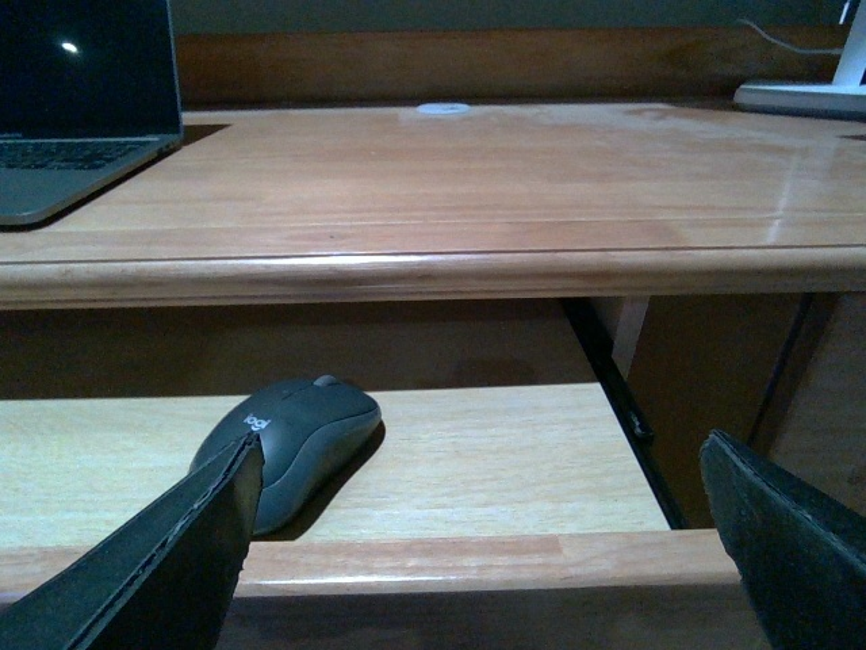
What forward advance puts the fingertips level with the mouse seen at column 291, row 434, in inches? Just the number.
3.6

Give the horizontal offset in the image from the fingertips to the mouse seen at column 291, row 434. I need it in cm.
left 6.6

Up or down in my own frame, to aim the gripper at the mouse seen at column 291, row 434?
down

